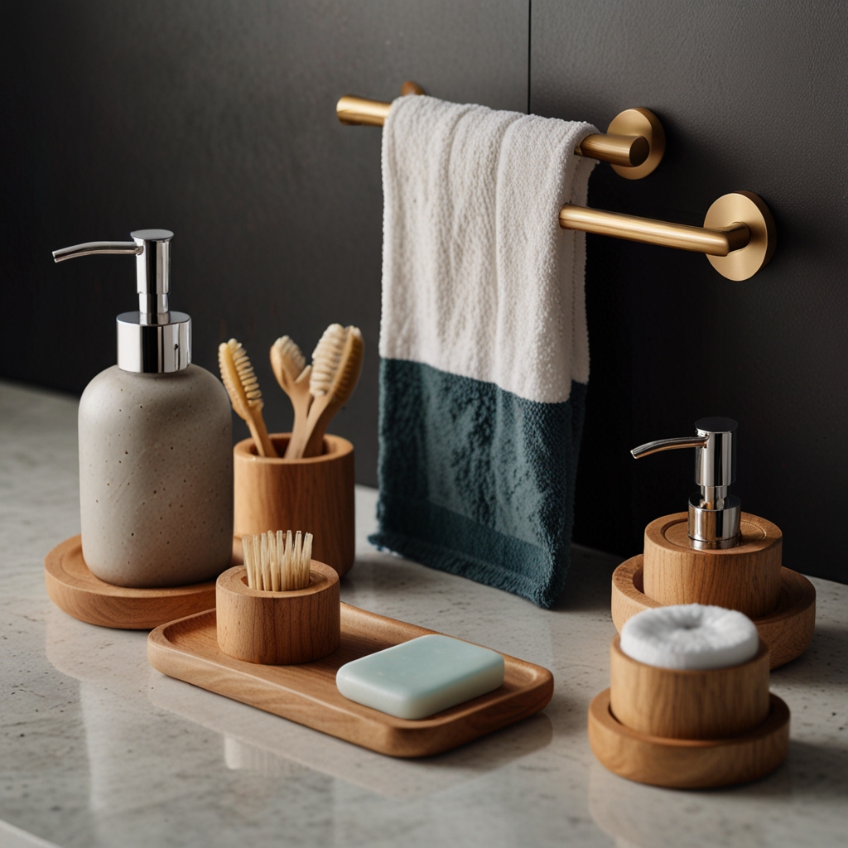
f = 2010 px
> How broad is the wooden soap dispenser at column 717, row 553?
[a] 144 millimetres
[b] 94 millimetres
[b] 94 millimetres
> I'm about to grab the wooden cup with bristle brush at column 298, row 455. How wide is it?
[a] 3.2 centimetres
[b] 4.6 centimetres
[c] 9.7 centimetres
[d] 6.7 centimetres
[d] 6.7 centimetres
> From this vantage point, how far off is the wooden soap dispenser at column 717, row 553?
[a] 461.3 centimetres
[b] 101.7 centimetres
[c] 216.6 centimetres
[b] 101.7 centimetres
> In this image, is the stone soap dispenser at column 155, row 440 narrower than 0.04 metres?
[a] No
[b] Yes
[a] No
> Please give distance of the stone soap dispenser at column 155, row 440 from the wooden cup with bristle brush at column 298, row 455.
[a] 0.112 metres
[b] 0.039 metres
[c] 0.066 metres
[a] 0.112 metres
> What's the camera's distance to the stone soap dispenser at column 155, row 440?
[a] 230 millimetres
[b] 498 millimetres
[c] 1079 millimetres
[c] 1079 millimetres
